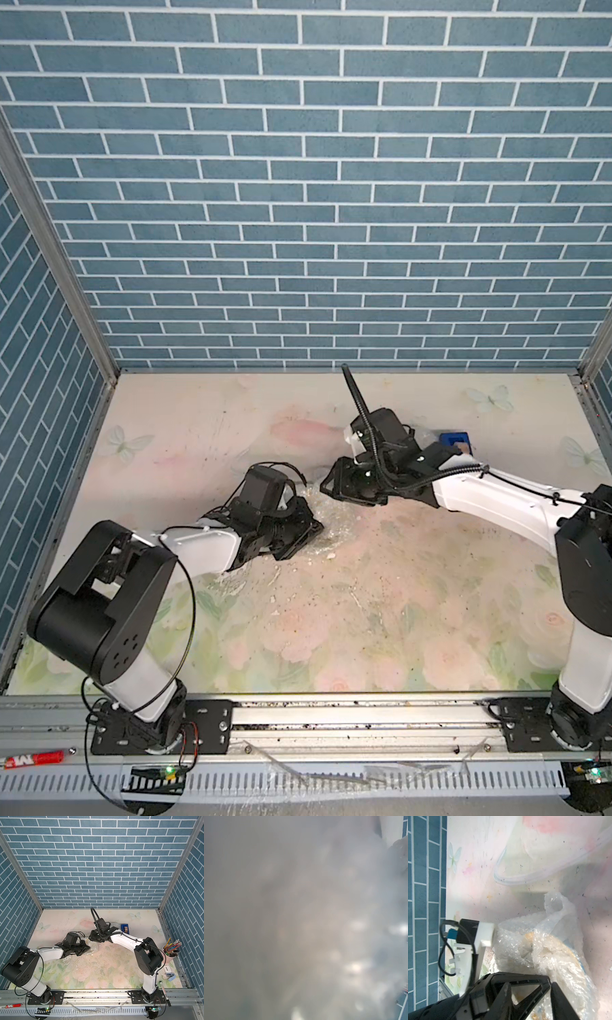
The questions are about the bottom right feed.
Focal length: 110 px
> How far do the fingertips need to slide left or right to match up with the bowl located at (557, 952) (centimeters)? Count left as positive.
-3
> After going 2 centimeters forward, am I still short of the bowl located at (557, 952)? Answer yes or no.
yes
